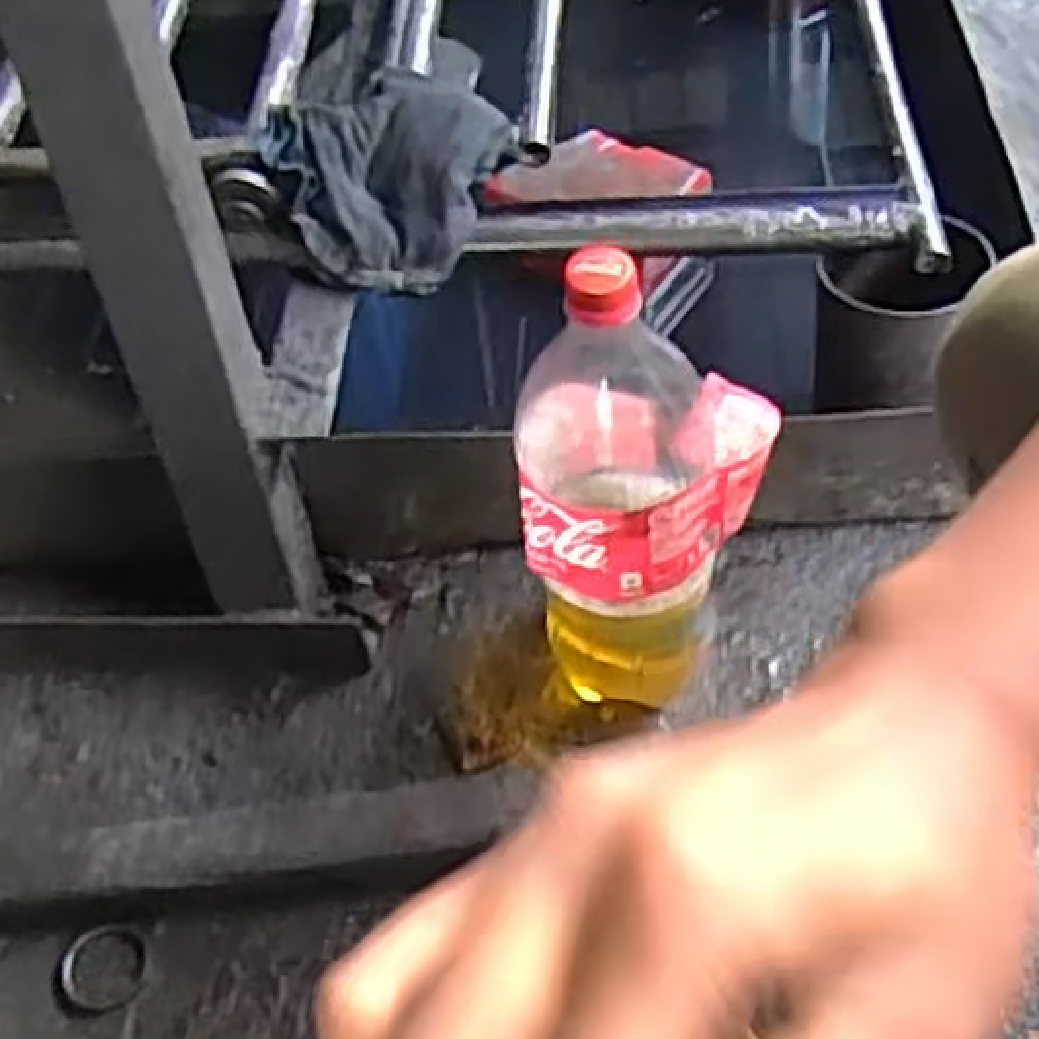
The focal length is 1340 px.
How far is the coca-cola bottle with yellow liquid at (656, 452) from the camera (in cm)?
67.6
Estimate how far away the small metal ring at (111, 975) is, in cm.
69.9
